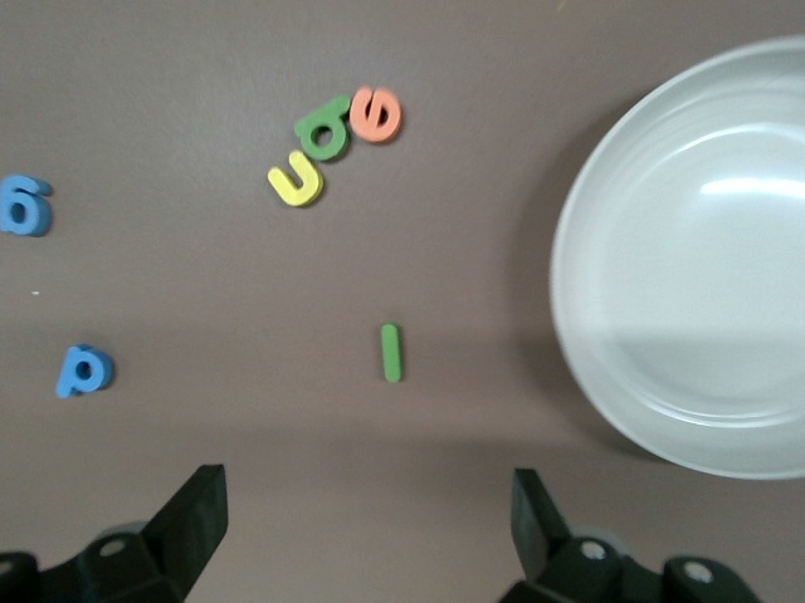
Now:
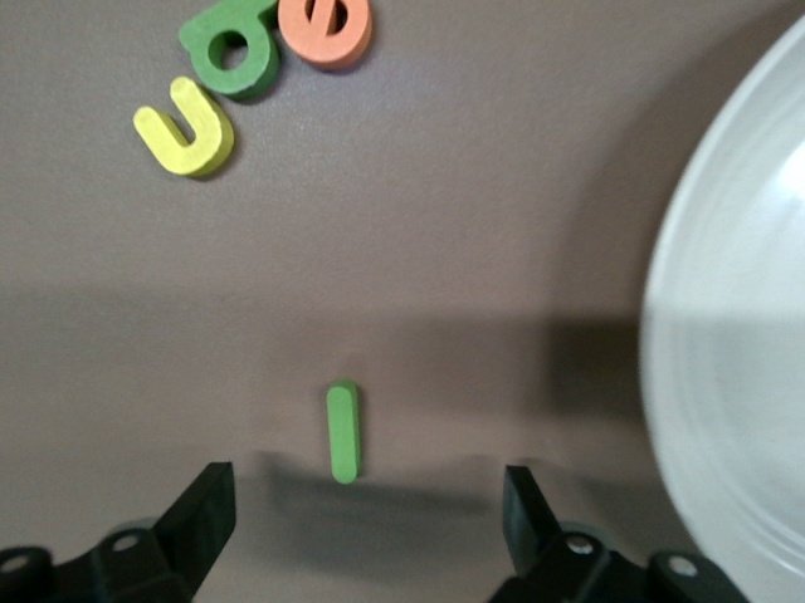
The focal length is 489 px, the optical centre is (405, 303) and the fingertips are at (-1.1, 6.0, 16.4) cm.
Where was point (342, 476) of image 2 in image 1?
[391, 378]
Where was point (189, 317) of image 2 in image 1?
[298, 287]
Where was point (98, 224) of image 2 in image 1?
[244, 236]
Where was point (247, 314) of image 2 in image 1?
[332, 284]
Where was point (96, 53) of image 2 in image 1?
[245, 138]
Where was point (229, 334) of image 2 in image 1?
[322, 297]
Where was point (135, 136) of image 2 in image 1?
[268, 184]
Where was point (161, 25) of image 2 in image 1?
[283, 122]
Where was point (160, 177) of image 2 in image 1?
[281, 207]
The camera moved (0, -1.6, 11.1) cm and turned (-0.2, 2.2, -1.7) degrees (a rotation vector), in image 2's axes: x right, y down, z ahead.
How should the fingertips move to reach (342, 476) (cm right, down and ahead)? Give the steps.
Match in image 1: (391, 378)
Lens distortion: small
With the camera's turn undone = (391, 378) rotated by (0.2, -2.2, 1.7) degrees = (370, 376)
Disparity in y = 376 − 476 = -100 px
Pixels from centre = 376 − 303 = 73 px
Depth = (focal length × move down − pixels from centre × move ahead) / disparity = (489 × (-1.6) − 73 × 11.1) / (-100) = (-782.4 − 810.3) / (-100) = -1592.7 / (-100) = 15.9 cm
Right of the camera = (x − centre x) × depth / focal length = (342 − 405) × 15.9 / 489 = -2.0 cm
Down from the camera = (y − centre y) × depth / focal length = (476 − 303) × 15.9 / 489 = 5.6 cm
Offset = (right, down, depth) − fingertips = (-2.0, 5.6, 15.9) − (-1.1, 6.0, 16.4) = (-0.9, -0.4, -0.5) cm
Is that point where the fingertips would close? yes
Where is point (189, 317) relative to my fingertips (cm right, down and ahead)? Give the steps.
Match in image 1: (298, 287)
Lens distortion: small
With the camera's turn undone = (298, 287) rotated by (0.2, -2.2, 1.7) degrees = (279, 282)
Disparity in x = 279 − 189 = 90 px
Pixels from centre = 279 − 405 = -126 px
Depth = (focal length × move right − pixels from centre × move ahead) / disparity = (489 × 0 − (-126) × 11.1) / 90 = (0 − (-1398.6)) / 90 = 1398.6 / 90 = 15.5 cm
Right of the camera = (x − centre x) × depth / focal length = (189 − 405) × 15.5 / 489 = -6.8 cm
Down from the camera = (y − centre y) × depth / focal length = (317 − 303) × 15.5 / 489 = 0.4 cm
Offset = (right, down, depth) − fingertips = (-6.8, 0.4, 15.5) − (-1.1, 6.0, 16.4) = (-5.7, -5.6, -0.9) cm
Is that point where the fingertips would close? no
